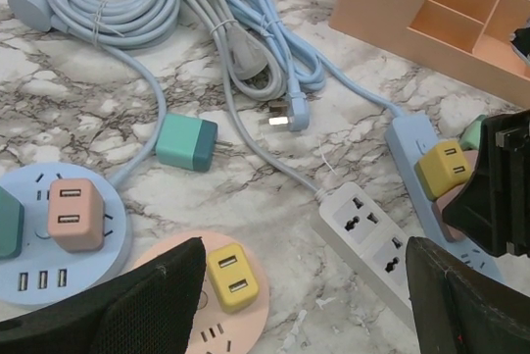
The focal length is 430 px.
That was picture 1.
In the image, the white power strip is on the right.
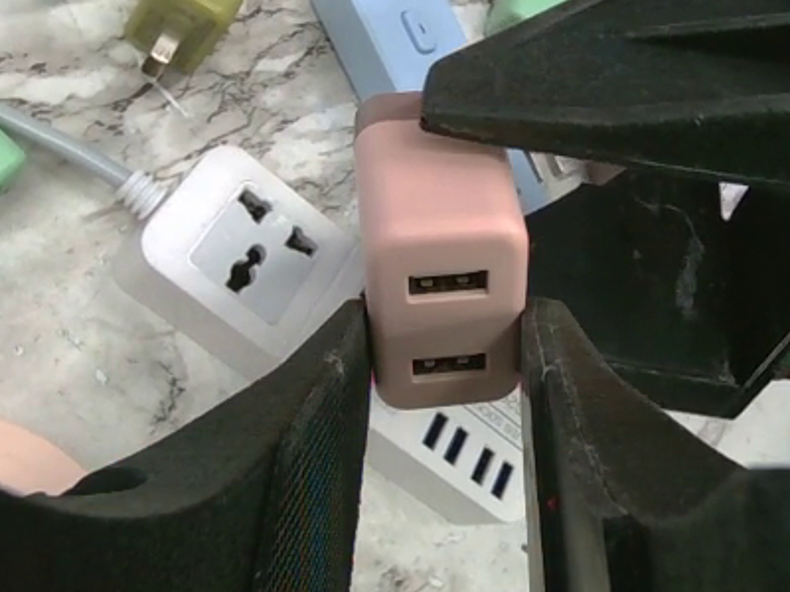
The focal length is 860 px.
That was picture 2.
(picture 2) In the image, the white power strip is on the left.
